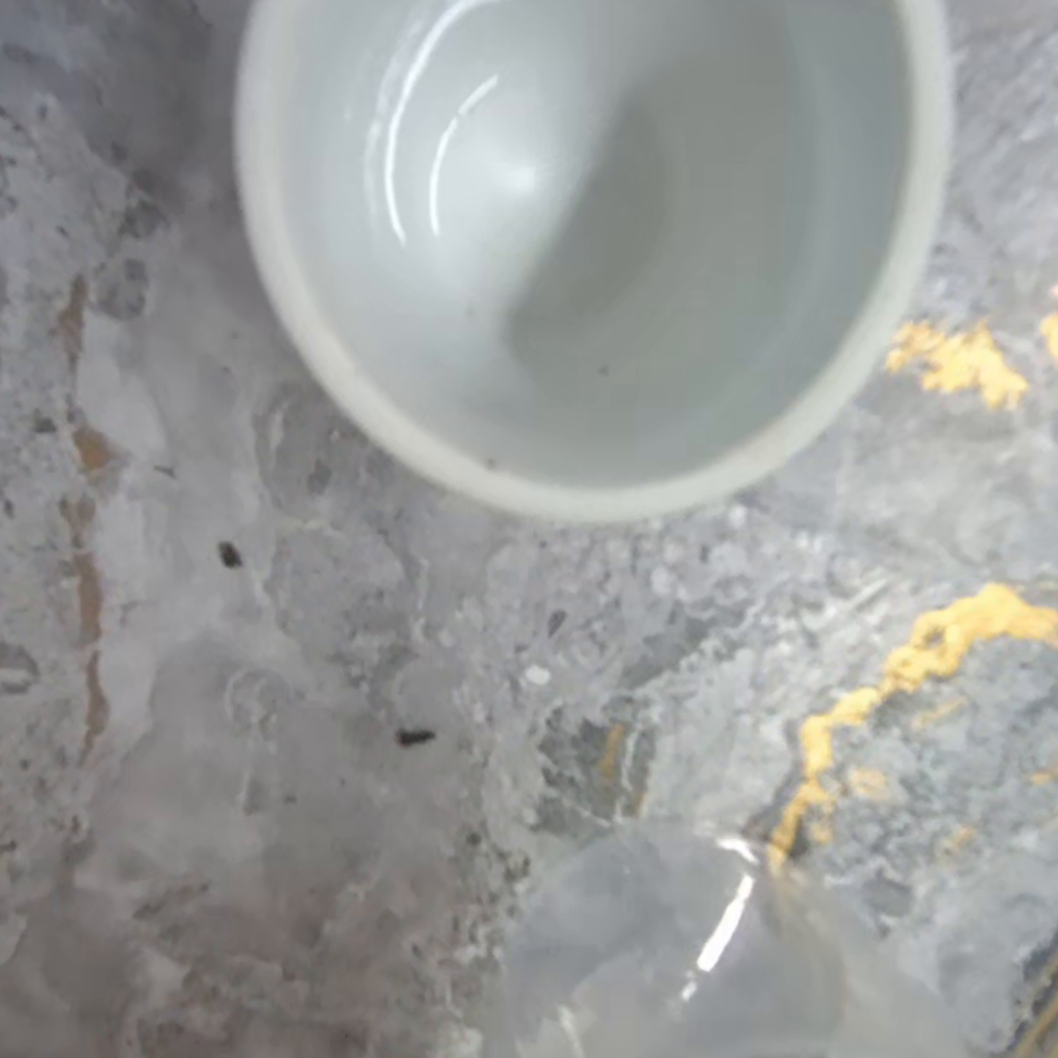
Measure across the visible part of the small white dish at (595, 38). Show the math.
Physical size ≈ 4.5 cm
Opposite edges: (237, 117), (948, 117)
Size in the image = 948 − 237 = 711 px
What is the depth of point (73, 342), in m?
0.11
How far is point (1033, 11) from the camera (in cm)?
9.9
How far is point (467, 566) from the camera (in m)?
0.11
